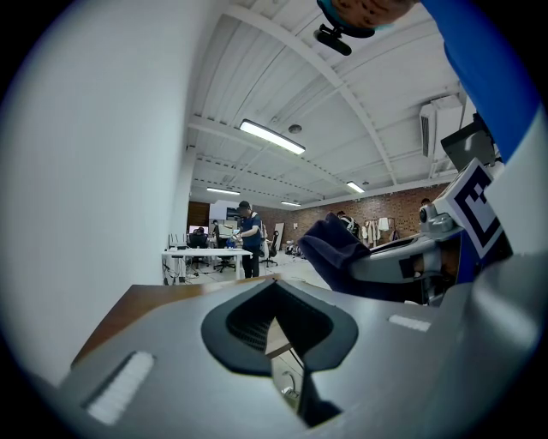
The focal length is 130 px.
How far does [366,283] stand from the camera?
119 millimetres

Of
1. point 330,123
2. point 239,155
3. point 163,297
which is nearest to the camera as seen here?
point 163,297

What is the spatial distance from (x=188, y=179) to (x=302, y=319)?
2.631m

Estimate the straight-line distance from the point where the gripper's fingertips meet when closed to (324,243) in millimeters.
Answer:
69

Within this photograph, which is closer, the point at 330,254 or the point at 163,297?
the point at 330,254

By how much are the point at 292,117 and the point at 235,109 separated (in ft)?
2.765

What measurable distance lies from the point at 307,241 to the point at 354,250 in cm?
5.8

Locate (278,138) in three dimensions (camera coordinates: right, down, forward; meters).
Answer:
(0.052, -1.172, 1.719)

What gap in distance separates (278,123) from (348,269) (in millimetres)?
2244

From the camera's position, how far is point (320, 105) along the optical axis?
4.536 ft

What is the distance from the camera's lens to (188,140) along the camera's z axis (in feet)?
6.226

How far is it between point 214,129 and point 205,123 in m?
0.179

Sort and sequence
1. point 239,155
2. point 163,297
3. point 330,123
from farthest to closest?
point 239,155 → point 330,123 → point 163,297

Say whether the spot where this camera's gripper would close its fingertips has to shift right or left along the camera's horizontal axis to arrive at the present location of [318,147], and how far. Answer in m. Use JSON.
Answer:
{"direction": "right", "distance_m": 0.831}

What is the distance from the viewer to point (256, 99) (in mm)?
1342

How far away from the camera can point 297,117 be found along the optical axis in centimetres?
164.3

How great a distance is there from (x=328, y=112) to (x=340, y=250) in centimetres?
218.2

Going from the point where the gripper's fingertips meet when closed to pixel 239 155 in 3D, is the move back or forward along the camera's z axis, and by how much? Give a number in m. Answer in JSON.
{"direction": "forward", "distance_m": 2.405}

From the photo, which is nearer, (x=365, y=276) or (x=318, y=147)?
(x=365, y=276)

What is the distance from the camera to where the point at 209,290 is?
61.6 centimetres

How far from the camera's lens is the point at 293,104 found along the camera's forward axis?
141.6cm

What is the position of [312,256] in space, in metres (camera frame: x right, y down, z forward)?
(0.048, 0.050, 0.159)

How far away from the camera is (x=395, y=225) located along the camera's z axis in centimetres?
290.8

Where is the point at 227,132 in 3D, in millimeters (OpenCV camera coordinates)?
(-773, -1391, 1799)

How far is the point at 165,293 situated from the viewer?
500 millimetres

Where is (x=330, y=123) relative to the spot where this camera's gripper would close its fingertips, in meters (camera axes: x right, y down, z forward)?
(0.849, -1.543, 1.553)

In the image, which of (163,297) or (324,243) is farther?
(163,297)
